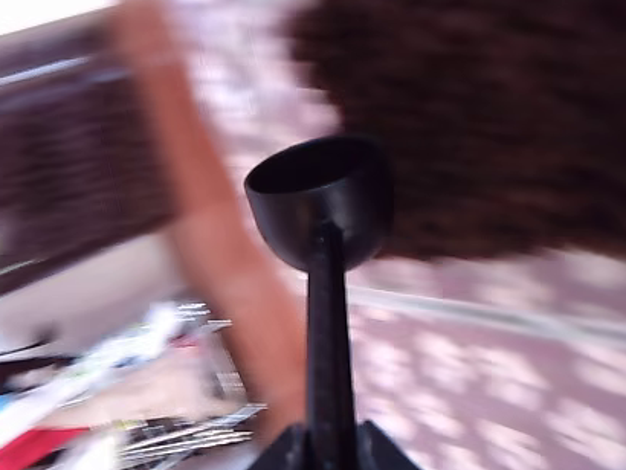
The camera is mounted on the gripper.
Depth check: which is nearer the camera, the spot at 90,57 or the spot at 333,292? the spot at 333,292
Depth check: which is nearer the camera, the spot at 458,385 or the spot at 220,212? the spot at 458,385
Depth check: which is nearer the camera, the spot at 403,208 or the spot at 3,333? the spot at 403,208
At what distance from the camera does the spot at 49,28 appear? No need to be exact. 539 mm
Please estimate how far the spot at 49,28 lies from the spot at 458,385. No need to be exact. 410 mm
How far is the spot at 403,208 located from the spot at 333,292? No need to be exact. 89 mm
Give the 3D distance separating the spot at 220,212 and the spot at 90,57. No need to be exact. 186 mm
